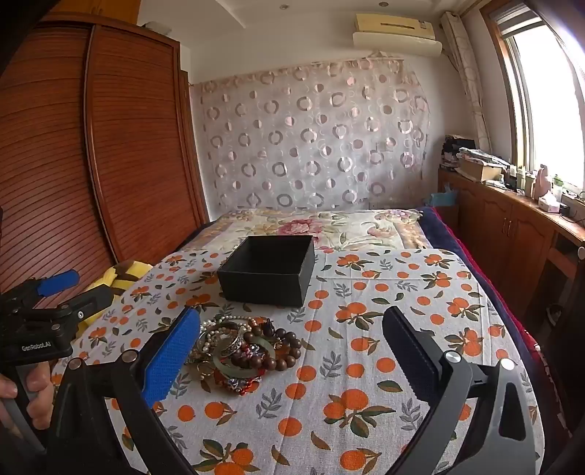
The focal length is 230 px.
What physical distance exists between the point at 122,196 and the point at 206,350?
952 mm

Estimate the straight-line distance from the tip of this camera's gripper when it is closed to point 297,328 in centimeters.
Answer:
16.5

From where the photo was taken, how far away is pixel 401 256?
0.397 meters

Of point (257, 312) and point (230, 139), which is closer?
point (257, 312)

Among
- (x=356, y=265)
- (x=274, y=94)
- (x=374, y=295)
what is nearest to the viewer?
(x=374, y=295)

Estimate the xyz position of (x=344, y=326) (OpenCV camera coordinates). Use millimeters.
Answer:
(69, 102, 270)

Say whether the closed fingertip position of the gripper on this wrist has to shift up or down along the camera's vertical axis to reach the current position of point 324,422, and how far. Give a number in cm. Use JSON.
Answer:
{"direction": "down", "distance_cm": 12.5}

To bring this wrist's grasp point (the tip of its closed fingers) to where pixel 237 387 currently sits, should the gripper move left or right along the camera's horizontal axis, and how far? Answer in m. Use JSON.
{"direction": "left", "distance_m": 0.056}

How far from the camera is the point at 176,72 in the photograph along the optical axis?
39.06 inches

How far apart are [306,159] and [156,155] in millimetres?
1404

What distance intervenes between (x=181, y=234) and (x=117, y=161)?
633 mm

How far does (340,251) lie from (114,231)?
0.939m

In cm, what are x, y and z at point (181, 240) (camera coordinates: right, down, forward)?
(-67.5, -3.4, 127.2)

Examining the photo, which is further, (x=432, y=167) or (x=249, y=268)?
(x=432, y=167)

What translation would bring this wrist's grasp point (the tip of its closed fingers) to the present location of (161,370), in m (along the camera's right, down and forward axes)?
(-0.051, 0.011, -0.063)

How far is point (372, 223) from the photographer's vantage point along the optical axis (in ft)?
4.038

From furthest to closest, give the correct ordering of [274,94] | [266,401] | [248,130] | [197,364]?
[248,130], [274,94], [197,364], [266,401]

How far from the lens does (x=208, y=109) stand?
194.4 centimetres

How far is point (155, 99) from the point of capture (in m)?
0.899

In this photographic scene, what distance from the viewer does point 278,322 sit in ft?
0.958

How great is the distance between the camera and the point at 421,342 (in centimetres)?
7.0

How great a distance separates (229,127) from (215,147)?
257 mm

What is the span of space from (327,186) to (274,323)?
1.999m

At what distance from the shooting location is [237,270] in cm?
37.8

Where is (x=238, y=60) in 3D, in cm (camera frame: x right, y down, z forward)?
(-53.3, -191.0, 167.4)

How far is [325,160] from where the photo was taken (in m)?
2.021

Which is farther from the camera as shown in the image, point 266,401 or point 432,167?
point 432,167
